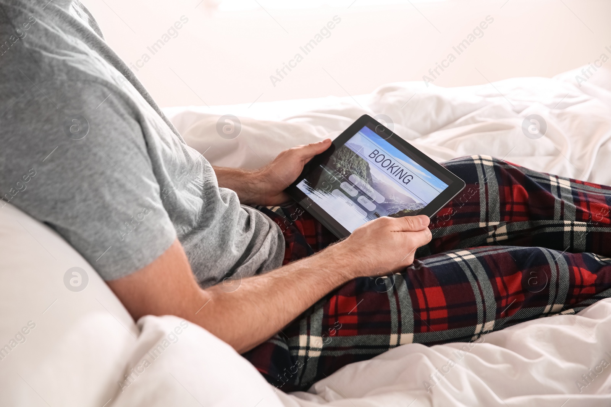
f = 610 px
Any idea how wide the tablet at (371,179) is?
16.7 cm

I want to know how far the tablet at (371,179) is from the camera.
98.0 cm

